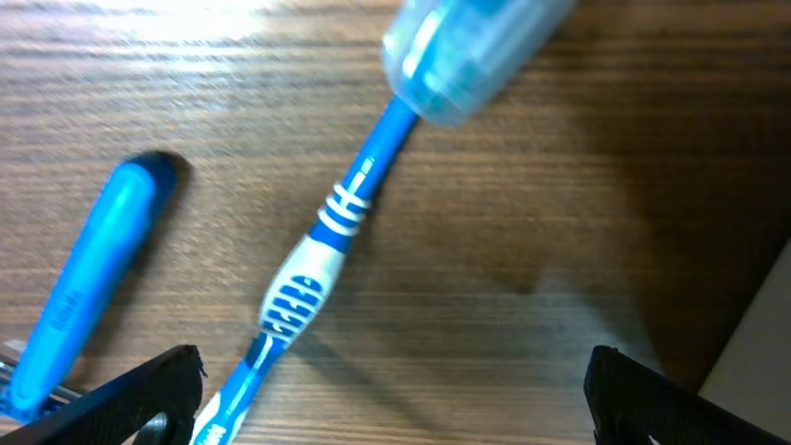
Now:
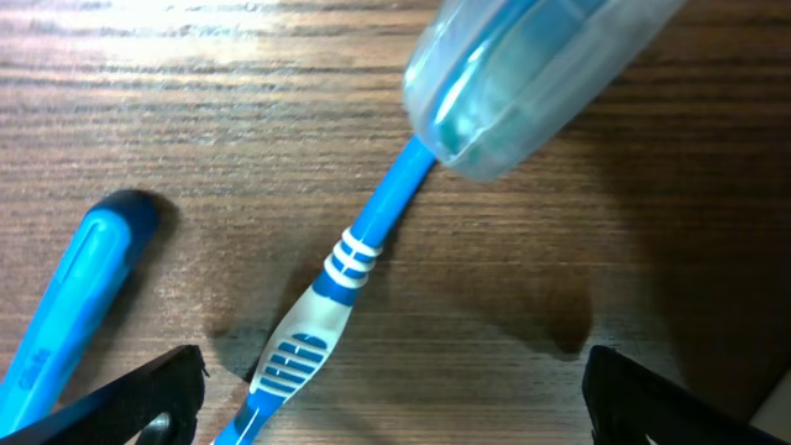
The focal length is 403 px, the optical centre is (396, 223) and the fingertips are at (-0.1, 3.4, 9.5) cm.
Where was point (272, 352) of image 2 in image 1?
[274, 295]
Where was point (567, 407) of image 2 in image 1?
[542, 362]
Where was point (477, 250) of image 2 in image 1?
[455, 206]
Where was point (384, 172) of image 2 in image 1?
[371, 131]
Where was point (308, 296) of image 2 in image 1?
[305, 241]
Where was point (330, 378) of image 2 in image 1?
[326, 331]
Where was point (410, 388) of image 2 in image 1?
[399, 341]
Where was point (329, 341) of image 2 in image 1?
[324, 284]
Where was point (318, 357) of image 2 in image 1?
[314, 300]
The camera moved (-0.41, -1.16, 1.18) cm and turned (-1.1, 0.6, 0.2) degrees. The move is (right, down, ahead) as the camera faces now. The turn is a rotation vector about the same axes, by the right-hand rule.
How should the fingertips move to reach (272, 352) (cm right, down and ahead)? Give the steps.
Same point in image 1: (274, 295)
Lens distortion: small
Corrected for the turn = (274, 295) rotated by (1.1, -0.6, -0.2) degrees = (270, 288)
Disparity in y = 288 - 352 = -64 px
Pixels from centre = 288 - 223 = 65 px
Depth = (focal length × move down - pixels from centre × move ahead) / disparity = (403 × (-1.16) - 65 × 1.18) / (-64) = (-467.48 - 76.7) / (-64) = -544.18 / (-64) = 8.5 cm
Right of the camera = (x - centre x) × depth / focal length = (272 - 396) × 8.5 / 403 = -2.6 cm
Down from the camera = (y - centre y) × depth / focal length = (352 - 223) × 8.5 / 403 = 2.7 cm
Offset = (right, down, depth) - fingertips = (-2.6, 2.7, 8.5) - (-0.1, 3.4, 9.5) = (-2.5, -0.7, -1.0) cm
Would the fingertips close on that exact spot? maybe
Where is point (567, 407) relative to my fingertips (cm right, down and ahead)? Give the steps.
Same point in image 1: (542, 362)
Lens distortion: small
Corrected for the turn = (542, 362) rotated by (1.1, -0.6, -0.2) degrees = (537, 352)
Disparity in y = 352 - 407 = -55 px
Pixels from centre = 352 - 223 = 129 px
Depth = (focal length × move down - pixels from centre × move ahead) / disparity = (403 × (-1.16) - 129 × 1.18) / (-55) = (-467.48 - 152.22) / (-55) = -619.7 / (-55) = 11.3 cm
Right of the camera = (x - centre x) × depth / focal length = (567 - 396) × 11.3 / 403 = 4.8 cm
Down from the camera = (y - centre y) × depth / focal length = (407 - 223) × 11.3 / 403 = 5.2 cm
Offset = (right, down, depth) - fingertips = (4.8, 5.2, 11.3) - (-0.1, 3.4, 9.5) = (4.9, 1.8, 1.8) cm
Would the fingertips close on that exact spot? no
